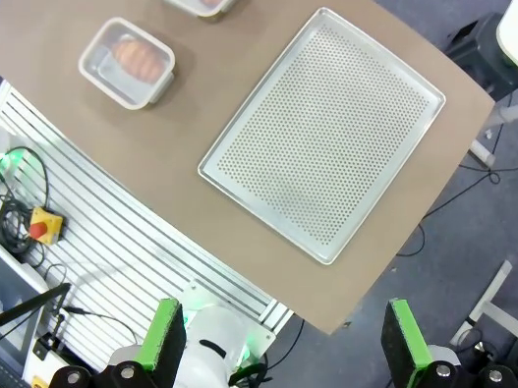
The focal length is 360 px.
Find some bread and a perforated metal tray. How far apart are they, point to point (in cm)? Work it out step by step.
Bread: pixel (137, 57), depth ≈ 59.3 cm
Perforated metal tray: pixel (309, 153), depth ≈ 65.0 cm
Gap in the image plane ≈ 37.1 cm
Depth gap = 65.0 − 59.3 = 5.7 cm
Total distance = √(gap in the image plane² + depth gap²) = √(37.1² + 5.7²) = 37.5 cm
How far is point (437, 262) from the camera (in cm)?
157.4
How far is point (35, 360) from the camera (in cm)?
79.0
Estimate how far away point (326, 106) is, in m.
0.643
